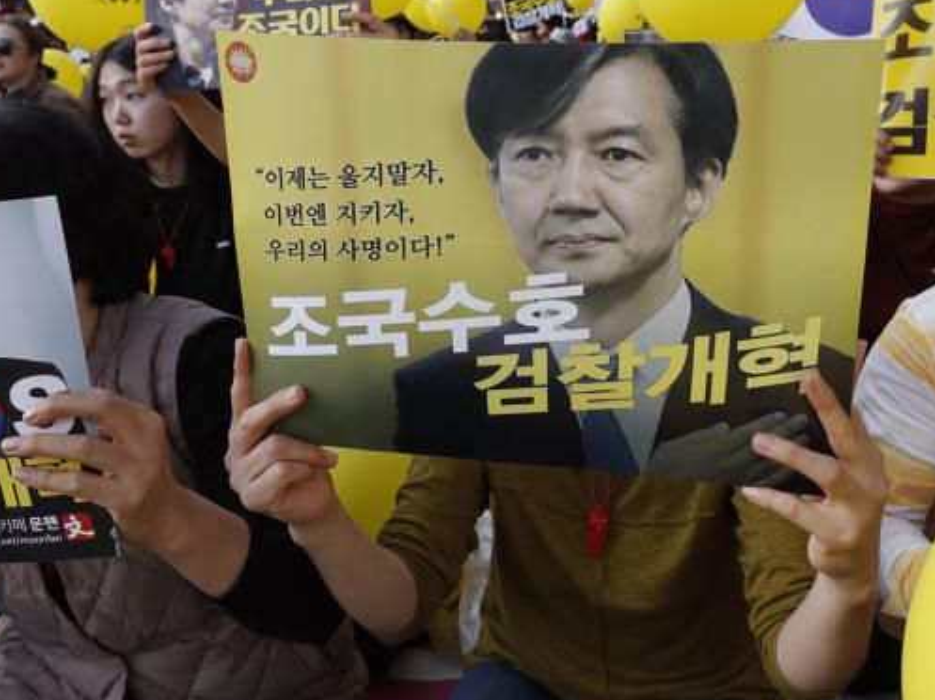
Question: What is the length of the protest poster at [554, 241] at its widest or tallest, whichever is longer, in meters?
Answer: 0.355 meters.

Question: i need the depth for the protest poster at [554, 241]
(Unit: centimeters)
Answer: 61.5 centimeters.

